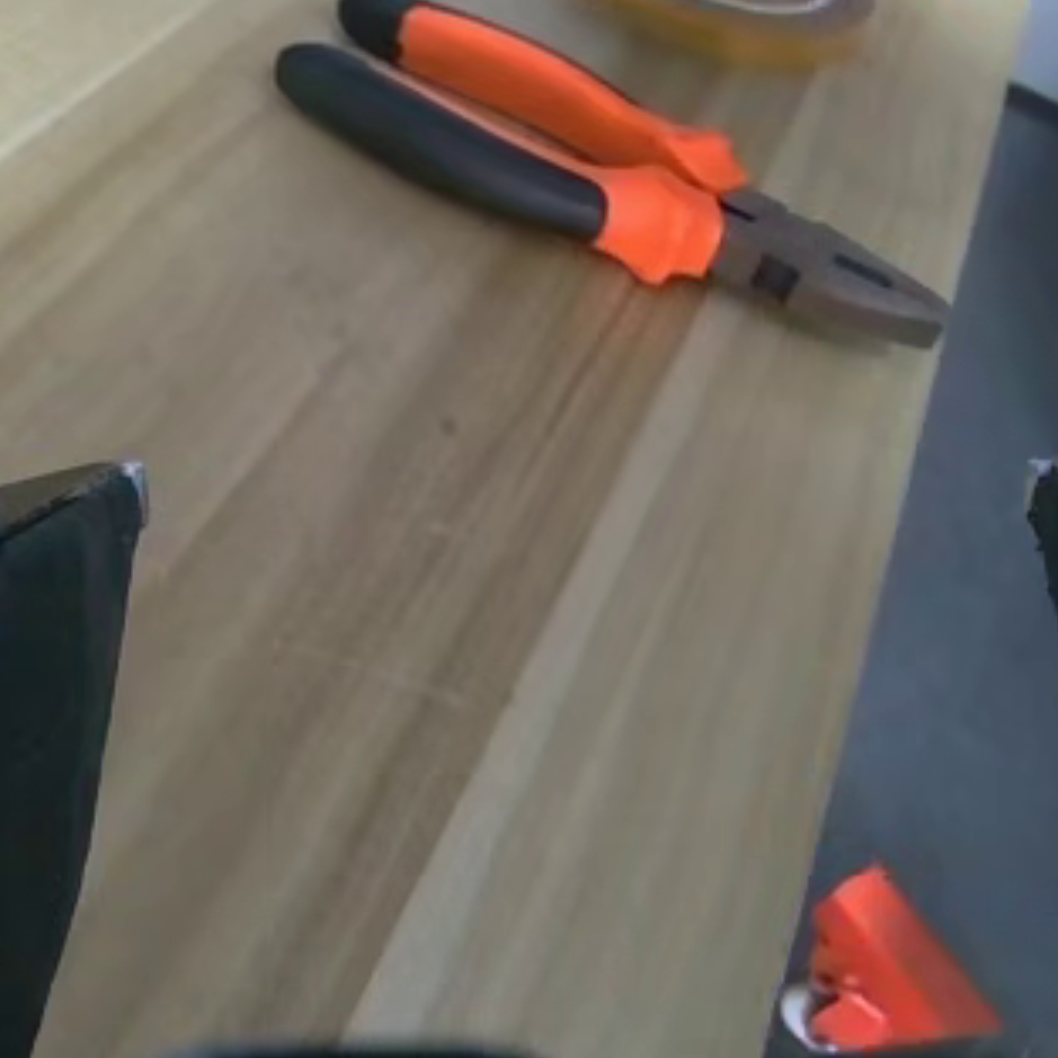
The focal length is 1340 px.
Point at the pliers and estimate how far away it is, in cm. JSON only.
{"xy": [586, 167], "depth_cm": 30.9}
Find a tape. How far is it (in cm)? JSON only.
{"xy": [789, 1], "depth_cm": 41.3}
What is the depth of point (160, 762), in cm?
20.7
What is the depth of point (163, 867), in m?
0.20
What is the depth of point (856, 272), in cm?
31.8
